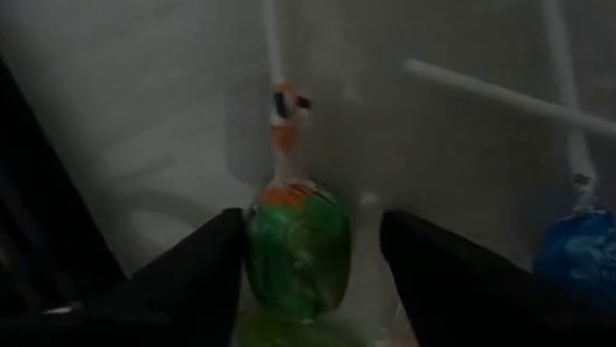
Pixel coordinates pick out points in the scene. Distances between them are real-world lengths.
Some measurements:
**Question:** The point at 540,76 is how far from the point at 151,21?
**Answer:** The Euclidean distance from the point at 151,21 to the point at 540,76 measures 8.9 centimeters.

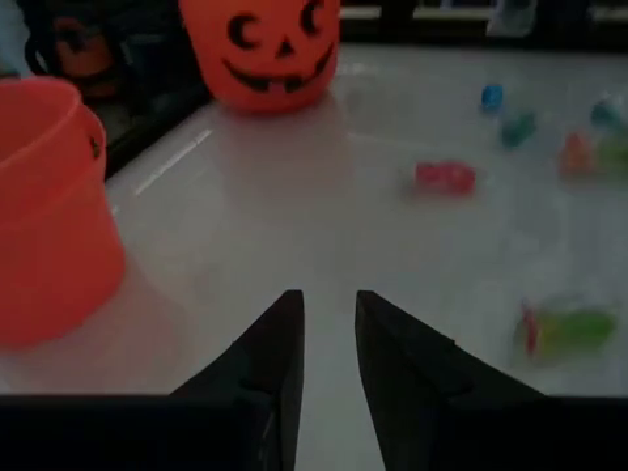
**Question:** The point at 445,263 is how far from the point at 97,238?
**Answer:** The Euclidean distance from the point at 97,238 to the point at 445,263 measures 21.8 centimeters.

